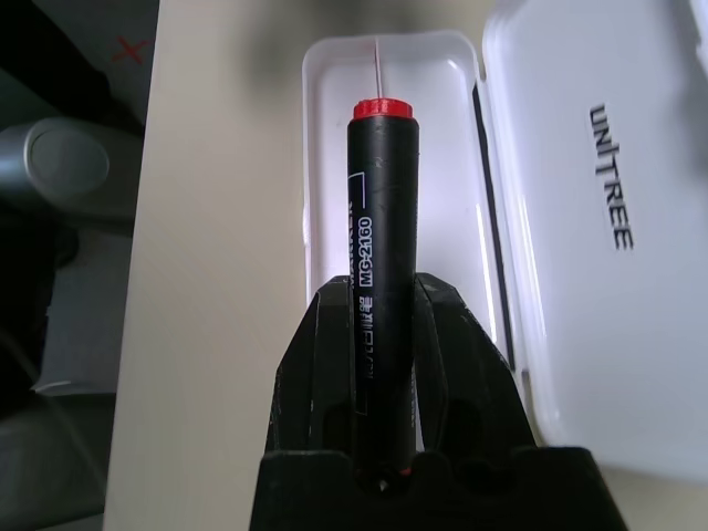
depth from camera for the red-and-black marker pen located at (x=384, y=254)
Tell me briefly.
Answer:
0.109 meters from the camera.
I need to know which is nearer the camera, the surface at (x=211, y=408) or the surface at (x=689, y=406). Tell me briefly.
Answer:
The surface at (x=689, y=406) is in front.
Based on this photo, what's the distance between the red-and-black marker pen located at (x=384, y=254) and the surface at (x=683, y=300)? Tell me briefly.
Answer:
approx 0.091 meters
Give the depth of the surface at (x=138, y=219) relative to the camera. Tell me briefly.
Answer:
Maybe 0.212 meters.
